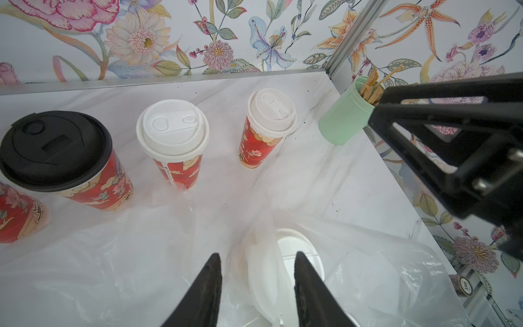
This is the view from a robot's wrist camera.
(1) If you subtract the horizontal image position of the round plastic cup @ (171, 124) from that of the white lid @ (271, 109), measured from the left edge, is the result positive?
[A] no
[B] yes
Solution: [B] yes
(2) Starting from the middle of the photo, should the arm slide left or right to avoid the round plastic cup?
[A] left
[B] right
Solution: [B] right
